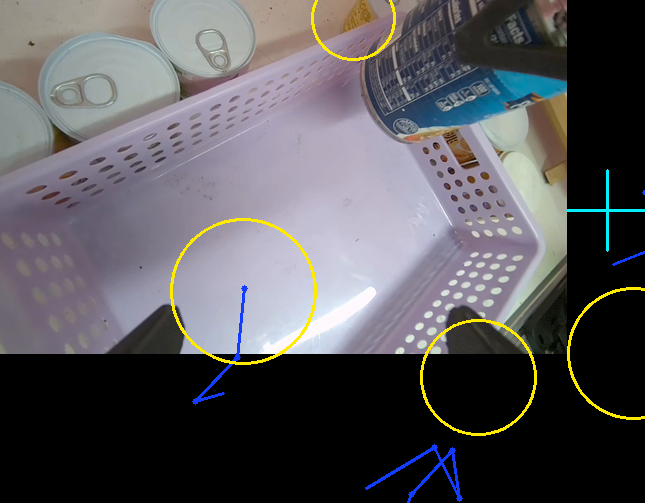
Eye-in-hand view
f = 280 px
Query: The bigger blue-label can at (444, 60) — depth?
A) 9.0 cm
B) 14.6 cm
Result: B
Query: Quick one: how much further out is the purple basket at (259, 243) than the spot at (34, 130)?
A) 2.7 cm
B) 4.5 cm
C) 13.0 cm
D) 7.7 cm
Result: D
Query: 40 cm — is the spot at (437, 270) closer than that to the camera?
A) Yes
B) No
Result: A
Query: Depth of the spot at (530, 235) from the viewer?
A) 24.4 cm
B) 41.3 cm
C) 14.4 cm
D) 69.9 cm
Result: A
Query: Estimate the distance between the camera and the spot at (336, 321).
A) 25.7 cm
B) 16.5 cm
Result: A
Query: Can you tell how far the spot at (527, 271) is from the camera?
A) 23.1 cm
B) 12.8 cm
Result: A
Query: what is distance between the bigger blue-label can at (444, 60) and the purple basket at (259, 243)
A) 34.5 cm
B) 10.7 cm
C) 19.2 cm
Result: C
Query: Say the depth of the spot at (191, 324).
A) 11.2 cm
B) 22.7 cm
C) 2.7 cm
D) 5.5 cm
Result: B
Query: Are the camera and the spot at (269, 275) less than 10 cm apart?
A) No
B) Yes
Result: A
